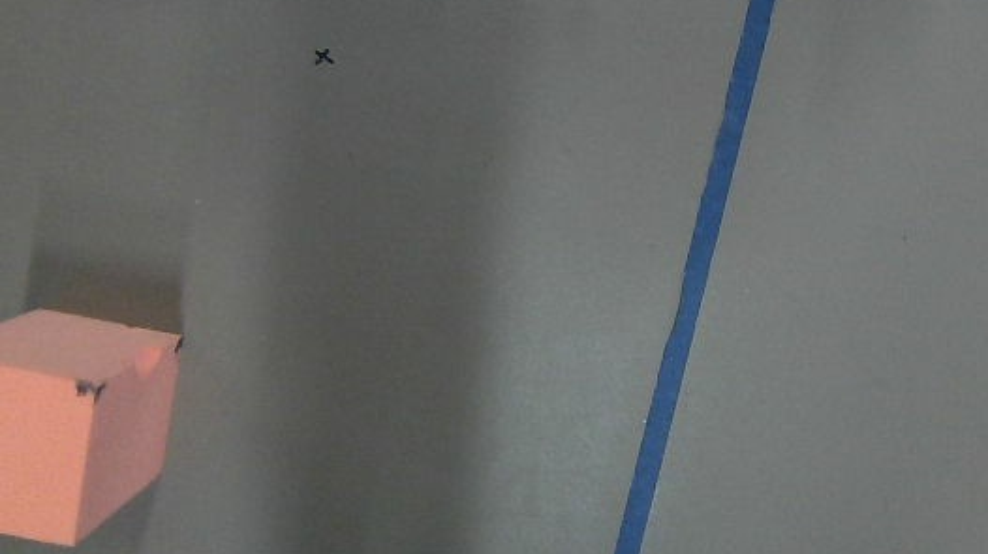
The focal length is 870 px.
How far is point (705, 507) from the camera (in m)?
0.364
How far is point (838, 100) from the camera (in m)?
0.350
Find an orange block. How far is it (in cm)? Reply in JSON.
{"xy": [85, 384], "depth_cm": 29.7}
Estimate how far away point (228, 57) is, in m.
0.347
